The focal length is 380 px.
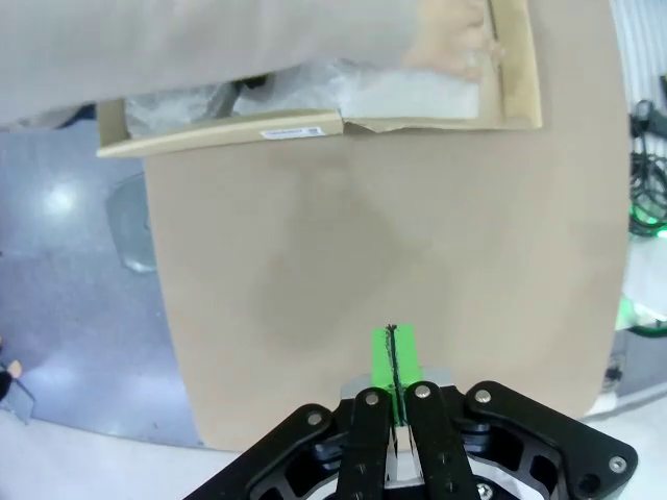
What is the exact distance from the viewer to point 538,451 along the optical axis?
83 millimetres

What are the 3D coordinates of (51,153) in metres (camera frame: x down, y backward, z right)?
(-0.442, -1.264, -1.221)

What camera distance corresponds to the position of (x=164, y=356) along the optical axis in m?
1.48

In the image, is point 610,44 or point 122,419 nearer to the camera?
point 610,44

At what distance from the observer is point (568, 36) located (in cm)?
34.0

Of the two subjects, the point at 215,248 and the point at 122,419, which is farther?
the point at 122,419

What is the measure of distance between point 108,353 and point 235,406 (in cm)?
140.5

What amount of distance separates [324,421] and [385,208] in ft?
1.04

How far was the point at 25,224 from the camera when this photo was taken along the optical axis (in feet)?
4.44

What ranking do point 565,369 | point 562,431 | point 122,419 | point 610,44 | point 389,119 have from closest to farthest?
point 562,431 → point 389,119 → point 610,44 → point 565,369 → point 122,419

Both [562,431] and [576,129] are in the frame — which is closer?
[562,431]

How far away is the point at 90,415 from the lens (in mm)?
1621

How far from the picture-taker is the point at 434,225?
40.1 centimetres

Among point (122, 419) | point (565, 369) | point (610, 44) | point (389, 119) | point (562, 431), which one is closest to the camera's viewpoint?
point (562, 431)

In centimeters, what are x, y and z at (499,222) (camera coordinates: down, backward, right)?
(-3.8, -39.9, 18.6)

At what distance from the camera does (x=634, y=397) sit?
4.810ft

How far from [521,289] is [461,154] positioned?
17.7 centimetres

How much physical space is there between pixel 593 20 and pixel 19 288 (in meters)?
2.29

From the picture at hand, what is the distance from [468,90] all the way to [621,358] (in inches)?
71.90

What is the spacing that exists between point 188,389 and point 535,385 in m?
0.47

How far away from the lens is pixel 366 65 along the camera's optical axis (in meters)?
0.26

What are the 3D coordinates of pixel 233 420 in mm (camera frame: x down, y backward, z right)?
(223, -468, -137)

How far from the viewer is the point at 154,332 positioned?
4.766 ft
